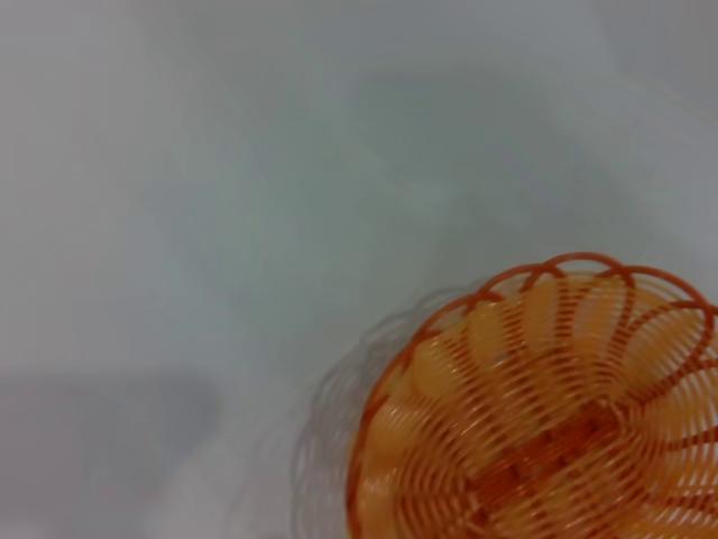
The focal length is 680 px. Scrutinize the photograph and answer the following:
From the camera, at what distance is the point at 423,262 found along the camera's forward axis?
12.32 inches

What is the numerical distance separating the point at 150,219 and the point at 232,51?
9.9cm

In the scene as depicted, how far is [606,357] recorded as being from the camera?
0.951 feet

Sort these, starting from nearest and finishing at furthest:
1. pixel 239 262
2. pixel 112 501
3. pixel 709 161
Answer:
pixel 112 501
pixel 239 262
pixel 709 161

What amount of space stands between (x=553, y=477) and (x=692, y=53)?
0.275m

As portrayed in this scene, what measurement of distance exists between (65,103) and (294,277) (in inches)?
5.05

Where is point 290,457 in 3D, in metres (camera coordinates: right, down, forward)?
(-0.024, 0.072, 0.268)

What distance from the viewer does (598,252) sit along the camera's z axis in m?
0.331

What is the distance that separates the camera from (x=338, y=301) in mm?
297

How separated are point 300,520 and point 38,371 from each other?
114 mm

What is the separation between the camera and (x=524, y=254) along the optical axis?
0.325 m

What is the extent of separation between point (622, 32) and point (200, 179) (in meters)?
0.258

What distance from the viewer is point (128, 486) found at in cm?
25.3

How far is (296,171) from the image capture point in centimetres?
31.8

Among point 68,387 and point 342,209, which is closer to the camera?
point 68,387

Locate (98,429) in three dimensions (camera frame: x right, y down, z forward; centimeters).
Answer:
(-9.5, 5.9, 25.8)

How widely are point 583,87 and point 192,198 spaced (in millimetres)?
219

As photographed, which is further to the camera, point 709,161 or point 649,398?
point 709,161

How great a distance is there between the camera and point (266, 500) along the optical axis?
0.855ft

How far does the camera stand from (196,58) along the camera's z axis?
1.079 ft

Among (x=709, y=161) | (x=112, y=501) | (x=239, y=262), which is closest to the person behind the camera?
(x=112, y=501)

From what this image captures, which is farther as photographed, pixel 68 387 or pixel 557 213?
pixel 557 213

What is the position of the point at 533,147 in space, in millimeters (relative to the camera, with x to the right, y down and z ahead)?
(93, -64, 351)
